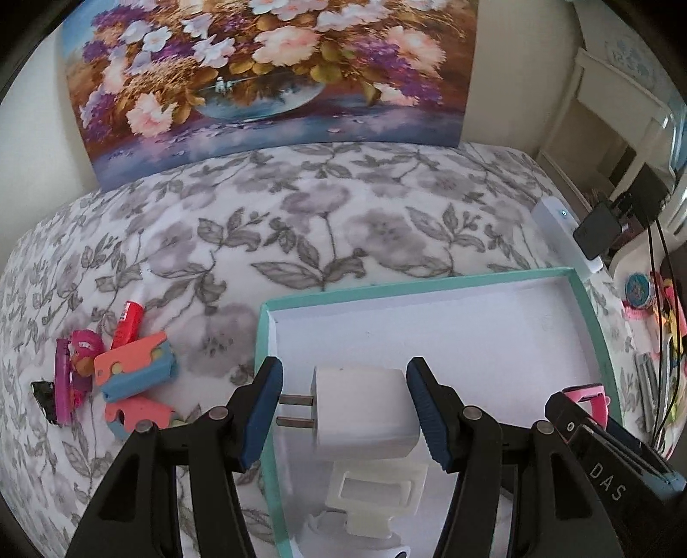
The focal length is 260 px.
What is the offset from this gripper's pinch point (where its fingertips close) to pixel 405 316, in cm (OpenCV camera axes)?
(4.7, -1.9, 6.0)

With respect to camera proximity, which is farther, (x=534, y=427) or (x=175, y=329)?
(x=175, y=329)

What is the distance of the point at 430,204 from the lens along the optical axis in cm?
25.5

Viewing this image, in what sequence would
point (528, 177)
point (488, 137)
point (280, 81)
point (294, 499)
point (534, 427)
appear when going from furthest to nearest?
1. point (488, 137)
2. point (528, 177)
3. point (280, 81)
4. point (294, 499)
5. point (534, 427)

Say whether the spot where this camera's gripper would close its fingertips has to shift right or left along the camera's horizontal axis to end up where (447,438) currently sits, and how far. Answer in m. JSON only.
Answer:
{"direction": "right", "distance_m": 0.033}

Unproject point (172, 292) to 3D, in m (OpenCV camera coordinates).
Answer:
(-0.151, -0.002, 0.200)

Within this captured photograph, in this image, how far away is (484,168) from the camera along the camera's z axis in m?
0.305

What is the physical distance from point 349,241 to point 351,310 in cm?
7.1

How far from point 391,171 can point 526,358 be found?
0.796ft

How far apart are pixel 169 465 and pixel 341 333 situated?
0.460 ft

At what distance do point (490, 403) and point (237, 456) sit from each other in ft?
0.568

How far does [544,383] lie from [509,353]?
4.7cm

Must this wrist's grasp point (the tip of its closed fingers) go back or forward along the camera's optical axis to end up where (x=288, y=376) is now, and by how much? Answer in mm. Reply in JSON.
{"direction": "forward", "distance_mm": 39}

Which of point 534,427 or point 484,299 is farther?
point 484,299

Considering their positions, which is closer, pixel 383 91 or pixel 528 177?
pixel 383 91

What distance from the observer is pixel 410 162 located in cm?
29.3

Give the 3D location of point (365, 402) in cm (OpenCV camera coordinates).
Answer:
(1.0, 4.7, 10.7)

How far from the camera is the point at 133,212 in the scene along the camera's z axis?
255 mm

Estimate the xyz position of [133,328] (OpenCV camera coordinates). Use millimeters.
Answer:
(-176, 28, 169)

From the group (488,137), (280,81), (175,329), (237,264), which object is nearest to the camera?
(175,329)

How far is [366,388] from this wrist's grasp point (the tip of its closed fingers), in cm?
2.2

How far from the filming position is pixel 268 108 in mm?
263

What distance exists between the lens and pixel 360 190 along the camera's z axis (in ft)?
0.856

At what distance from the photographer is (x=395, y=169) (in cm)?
28.4

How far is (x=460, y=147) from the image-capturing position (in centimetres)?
32.8

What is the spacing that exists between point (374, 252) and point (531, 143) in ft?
1.580

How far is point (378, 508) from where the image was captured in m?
0.106
